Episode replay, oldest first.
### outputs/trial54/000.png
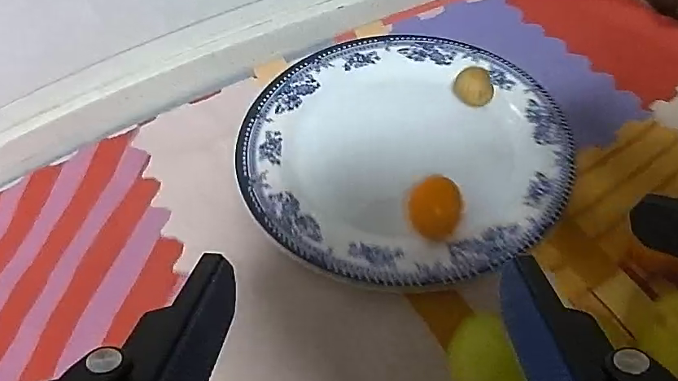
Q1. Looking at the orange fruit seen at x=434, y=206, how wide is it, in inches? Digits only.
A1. 1.3

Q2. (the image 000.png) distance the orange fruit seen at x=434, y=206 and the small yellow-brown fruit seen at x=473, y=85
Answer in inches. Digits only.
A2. 4.4

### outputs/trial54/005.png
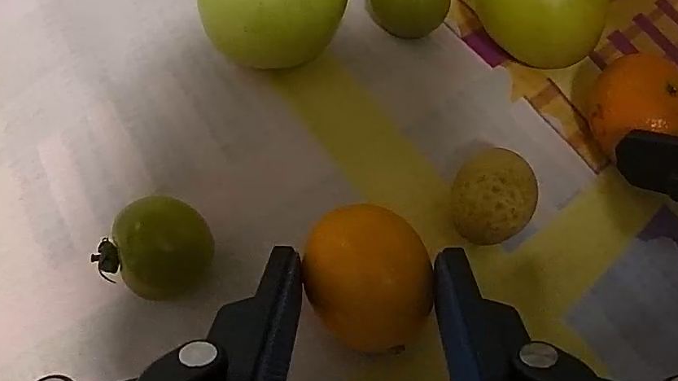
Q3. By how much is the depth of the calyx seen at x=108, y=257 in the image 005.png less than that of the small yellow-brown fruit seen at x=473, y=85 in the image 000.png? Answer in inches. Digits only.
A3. 9.2

